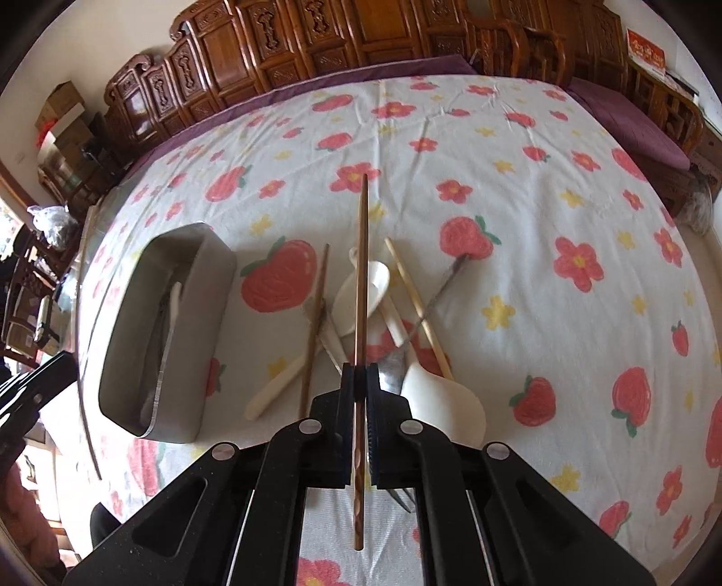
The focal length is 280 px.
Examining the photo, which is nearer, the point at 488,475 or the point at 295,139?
the point at 488,475

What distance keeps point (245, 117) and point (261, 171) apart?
315 mm

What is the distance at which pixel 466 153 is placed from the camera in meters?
0.27

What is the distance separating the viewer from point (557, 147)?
0.826 feet

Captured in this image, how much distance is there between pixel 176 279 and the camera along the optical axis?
285mm

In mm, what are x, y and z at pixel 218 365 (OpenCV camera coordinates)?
(-125, 54, 221)

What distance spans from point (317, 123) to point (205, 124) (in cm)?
99.4

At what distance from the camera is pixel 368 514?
0.474ft

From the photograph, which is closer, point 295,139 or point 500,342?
point 500,342

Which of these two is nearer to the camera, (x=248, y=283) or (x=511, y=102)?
(x=248, y=283)

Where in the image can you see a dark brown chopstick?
(361, 280)

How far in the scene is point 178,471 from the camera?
0.18 m

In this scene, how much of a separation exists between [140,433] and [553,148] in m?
0.56

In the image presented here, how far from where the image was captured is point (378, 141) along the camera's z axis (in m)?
0.31

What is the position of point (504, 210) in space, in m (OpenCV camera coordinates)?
(0.136, -0.088, 0.224)

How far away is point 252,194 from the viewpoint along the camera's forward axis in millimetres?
322

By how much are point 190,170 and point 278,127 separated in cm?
20.4

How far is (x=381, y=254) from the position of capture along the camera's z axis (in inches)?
9.11
